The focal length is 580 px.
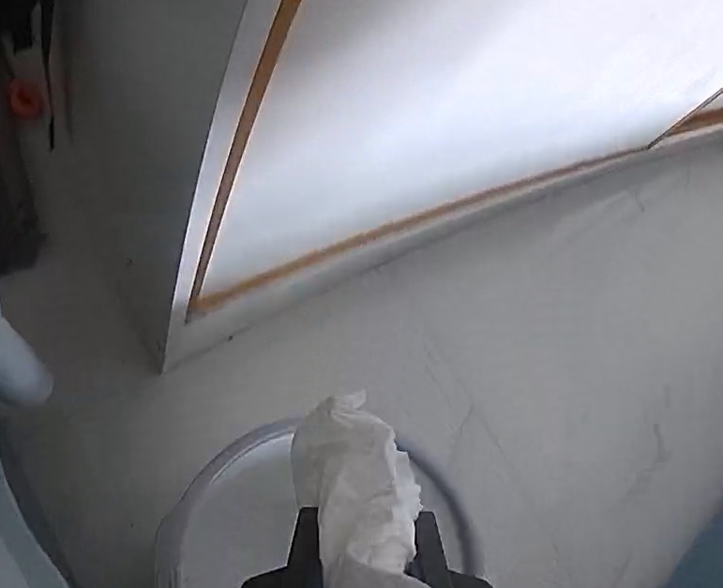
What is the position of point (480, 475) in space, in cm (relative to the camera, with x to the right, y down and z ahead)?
(13.5, 20.2, 61.9)

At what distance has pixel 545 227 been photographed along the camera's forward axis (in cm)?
82.9

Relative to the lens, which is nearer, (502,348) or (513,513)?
(513,513)

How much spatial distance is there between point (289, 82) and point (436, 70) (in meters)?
0.101

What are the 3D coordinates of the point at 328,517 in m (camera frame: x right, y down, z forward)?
(-0.006, 0.043, 0.107)

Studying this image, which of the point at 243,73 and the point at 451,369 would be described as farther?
the point at 451,369

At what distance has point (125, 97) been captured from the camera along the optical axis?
317mm

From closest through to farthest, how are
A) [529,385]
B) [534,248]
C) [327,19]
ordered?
[327,19] → [529,385] → [534,248]

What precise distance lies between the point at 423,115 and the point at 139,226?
21.0cm

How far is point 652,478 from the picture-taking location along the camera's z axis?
0.721m

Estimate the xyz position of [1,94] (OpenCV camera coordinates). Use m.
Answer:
(-0.431, -0.262, 0.578)

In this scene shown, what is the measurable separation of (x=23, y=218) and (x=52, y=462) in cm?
24.9

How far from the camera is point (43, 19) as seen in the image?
37.3 centimetres

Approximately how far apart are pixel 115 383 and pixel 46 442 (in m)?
0.089

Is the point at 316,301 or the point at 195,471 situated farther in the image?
the point at 316,301

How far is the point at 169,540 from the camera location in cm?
28.0

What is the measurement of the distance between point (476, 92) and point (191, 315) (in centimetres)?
26.9

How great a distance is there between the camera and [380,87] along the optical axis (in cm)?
29.6

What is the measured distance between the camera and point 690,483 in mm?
747

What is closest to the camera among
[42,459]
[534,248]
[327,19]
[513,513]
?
[327,19]

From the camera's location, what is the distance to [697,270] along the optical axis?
97.0 cm

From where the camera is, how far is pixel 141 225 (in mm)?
388

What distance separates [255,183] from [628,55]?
0.334m
